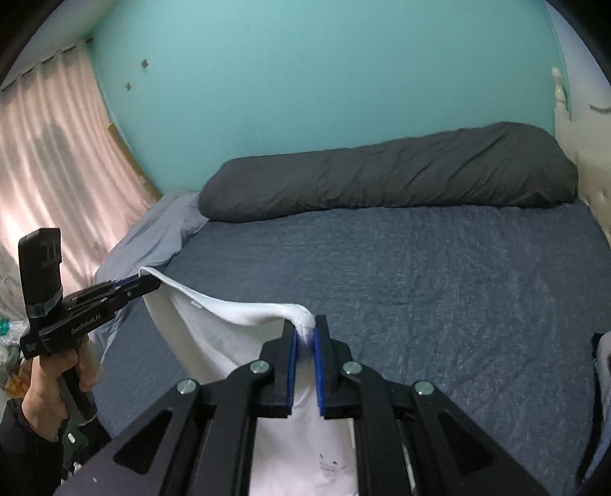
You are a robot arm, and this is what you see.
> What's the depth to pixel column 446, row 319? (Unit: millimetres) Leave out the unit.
458
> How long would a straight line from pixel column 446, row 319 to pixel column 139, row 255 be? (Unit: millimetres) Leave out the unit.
1323
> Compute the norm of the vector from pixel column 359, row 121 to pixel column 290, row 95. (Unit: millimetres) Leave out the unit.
344
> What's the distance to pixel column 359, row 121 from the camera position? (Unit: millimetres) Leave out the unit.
885
